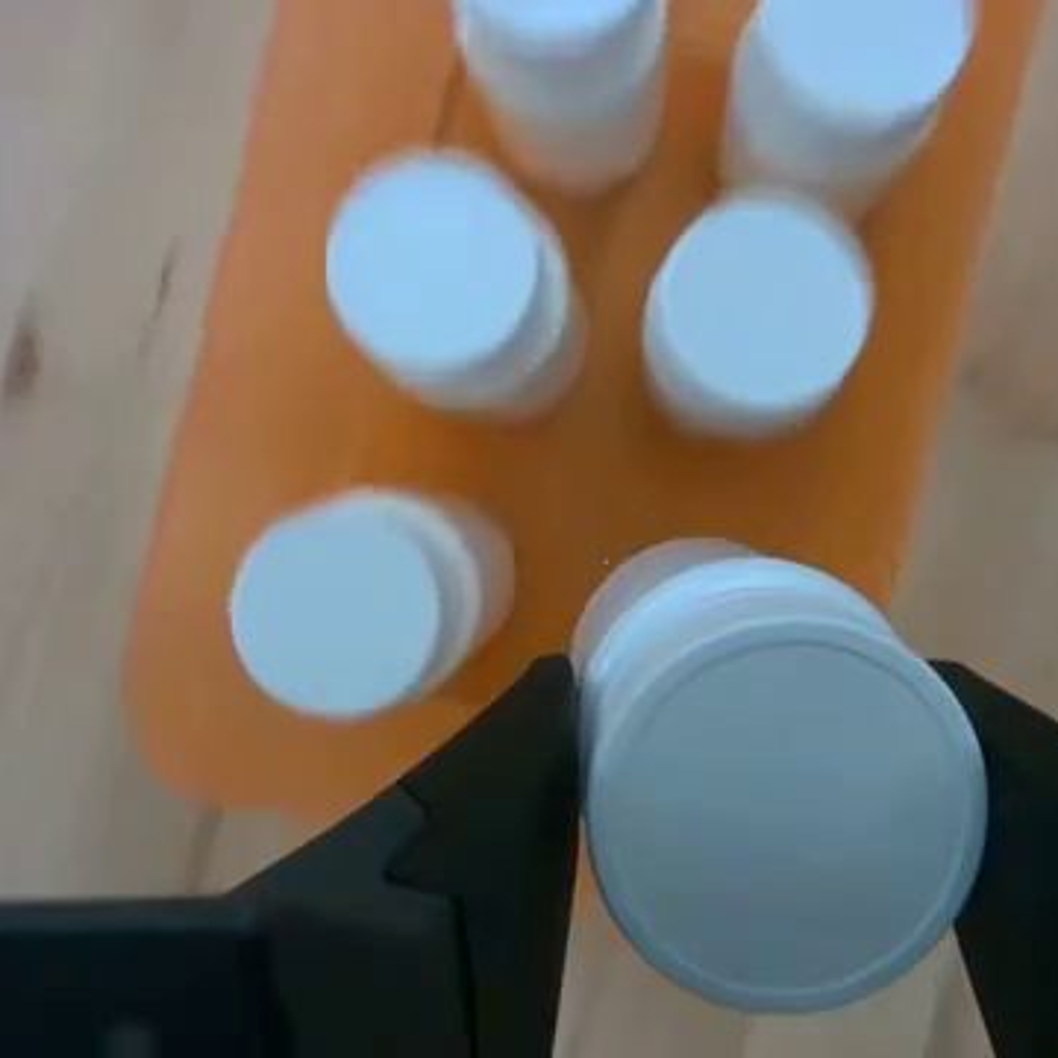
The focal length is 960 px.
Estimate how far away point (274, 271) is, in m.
0.227
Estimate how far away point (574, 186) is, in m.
0.225
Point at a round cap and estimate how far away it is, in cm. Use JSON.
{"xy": [789, 783], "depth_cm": 8.2}
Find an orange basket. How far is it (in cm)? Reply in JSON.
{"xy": [592, 483], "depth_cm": 23.1}
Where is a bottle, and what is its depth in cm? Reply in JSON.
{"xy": [559, 57], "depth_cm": 16.7}
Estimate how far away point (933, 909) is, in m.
0.083
